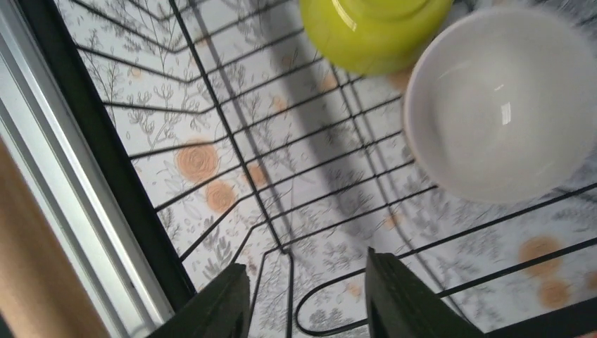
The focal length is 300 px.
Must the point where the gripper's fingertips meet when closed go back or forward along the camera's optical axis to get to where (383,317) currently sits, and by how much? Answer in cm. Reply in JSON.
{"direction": "back", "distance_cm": 1.7}

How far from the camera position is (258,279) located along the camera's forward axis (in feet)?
0.963

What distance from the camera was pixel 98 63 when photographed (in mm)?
272

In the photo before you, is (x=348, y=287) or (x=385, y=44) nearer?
(x=385, y=44)

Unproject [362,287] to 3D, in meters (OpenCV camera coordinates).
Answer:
(0.061, 0.111, 0.290)

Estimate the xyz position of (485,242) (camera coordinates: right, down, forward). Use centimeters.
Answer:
(17.3, 6.6, 27.9)

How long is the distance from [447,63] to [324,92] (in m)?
0.100

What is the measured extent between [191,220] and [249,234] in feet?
0.189

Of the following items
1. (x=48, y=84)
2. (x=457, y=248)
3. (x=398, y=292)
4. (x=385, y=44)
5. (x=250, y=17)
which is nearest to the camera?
(x=398, y=292)

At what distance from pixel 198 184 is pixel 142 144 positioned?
0.063 meters

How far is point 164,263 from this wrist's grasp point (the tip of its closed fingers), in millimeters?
72

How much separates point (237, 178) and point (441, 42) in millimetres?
194

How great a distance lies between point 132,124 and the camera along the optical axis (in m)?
0.278

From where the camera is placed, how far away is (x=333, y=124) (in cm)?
27.0

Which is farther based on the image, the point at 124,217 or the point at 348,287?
the point at 348,287

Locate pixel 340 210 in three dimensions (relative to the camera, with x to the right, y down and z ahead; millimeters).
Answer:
(37, 36, 281)

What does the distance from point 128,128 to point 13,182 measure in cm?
20.9

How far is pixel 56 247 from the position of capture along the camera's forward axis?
3.65 inches

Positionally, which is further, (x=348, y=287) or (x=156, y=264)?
(x=348, y=287)

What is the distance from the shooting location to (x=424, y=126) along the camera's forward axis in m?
0.222

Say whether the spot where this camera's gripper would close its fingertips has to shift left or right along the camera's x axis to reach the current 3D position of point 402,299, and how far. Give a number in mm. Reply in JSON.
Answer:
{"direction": "right", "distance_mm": 20}

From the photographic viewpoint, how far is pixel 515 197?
18.2cm

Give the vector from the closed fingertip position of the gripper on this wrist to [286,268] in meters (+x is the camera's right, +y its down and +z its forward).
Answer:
(-0.014, 0.059, 0.195)

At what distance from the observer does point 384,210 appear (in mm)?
279

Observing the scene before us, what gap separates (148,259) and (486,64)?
24.3cm

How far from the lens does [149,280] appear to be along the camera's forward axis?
0.127 meters

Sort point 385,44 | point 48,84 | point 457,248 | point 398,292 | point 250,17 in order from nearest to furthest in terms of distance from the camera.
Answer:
point 398,292, point 48,84, point 385,44, point 250,17, point 457,248
